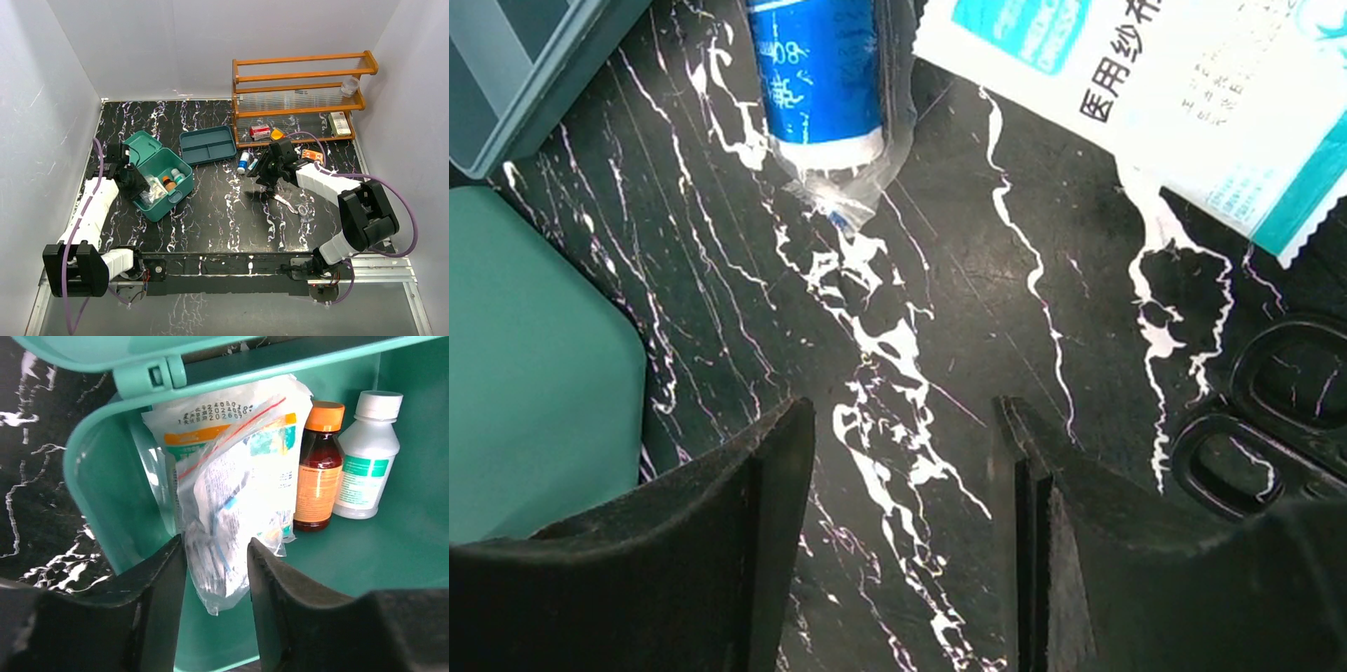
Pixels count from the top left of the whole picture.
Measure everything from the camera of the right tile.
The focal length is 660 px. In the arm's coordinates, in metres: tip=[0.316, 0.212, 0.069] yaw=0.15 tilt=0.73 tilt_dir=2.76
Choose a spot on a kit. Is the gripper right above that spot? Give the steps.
Kit: pixel (498, 361)
Where the gripper would land: (1019, 315)
Offset right in the image ≈ -0.211 m
Offset up in the image ≈ -0.066 m
Image right, in the arm's axes = (cos(yaw), sin(yaw)) = (cos(0.15), sin(0.15)) = (0.989, 0.149)
Image up, in the arm's axes = (-sin(yaw), cos(yaw)) = (-0.149, 0.989)
Move = offset right × image right + offset up × image up = -0.211 × (0.989, 0.149) + (-0.066) × (-0.149, 0.989) = (-0.199, -0.097) m
Goal = tip + move = (0.316, 0.212) + (-0.199, -0.097) = (0.117, 0.115) m
Length of the move = √((-0.199)² + (-0.097)²) = 0.221 m
Lined up (within 0.02 m)? 0.221 ≥ 0.02, so no
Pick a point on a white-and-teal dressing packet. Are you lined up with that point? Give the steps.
White-and-teal dressing packet: pixel (1202, 59)
Where the gripper would land: (1019, 315)
Offset right in the image ≈ 0.038 m
Offset up in the image ≈ 0.071 m
Image right, in the arm's axes = (cos(yaw), sin(yaw)) = (cos(0.15), sin(0.15)) = (0.989, 0.149)
Image up, in the arm's axes = (-sin(yaw), cos(yaw)) = (-0.149, 0.989)
Move = offset right × image right + offset up × image up = 0.038 × (0.989, 0.149) + 0.071 × (-0.149, 0.989) = (0.027, 0.076) m
Goal = tip + move = (0.316, 0.212) + (0.027, 0.076) = (0.343, 0.288) m
Length of the move = √(0.027² + 0.076²) = 0.081 m
Lined up (within 0.02 m)? 0.081 ≥ 0.02, so no
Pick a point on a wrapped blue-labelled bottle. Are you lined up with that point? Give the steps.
Wrapped blue-labelled bottle: pixel (814, 50)
Where the gripper would land: (1019, 315)
Offset right in the image ≈ -0.044 m
Offset up in the image ≈ 0.068 m
Image right, in the arm's axes = (cos(yaw), sin(yaw)) = (cos(0.15), sin(0.15)) = (0.989, 0.149)
Image up, in the arm's axes = (-sin(yaw), cos(yaw)) = (-0.149, 0.989)
Move = offset right × image right + offset up × image up = -0.044 × (0.989, 0.149) + 0.068 × (-0.149, 0.989) = (-0.054, 0.061) m
Goal = tip + move = (0.316, 0.212) + (-0.054, 0.061) = (0.262, 0.273) m
Length of the move = √((-0.054)² + 0.061²) = 0.081 m
Lined up (within 0.02 m)? 0.081 ≥ 0.02, so no
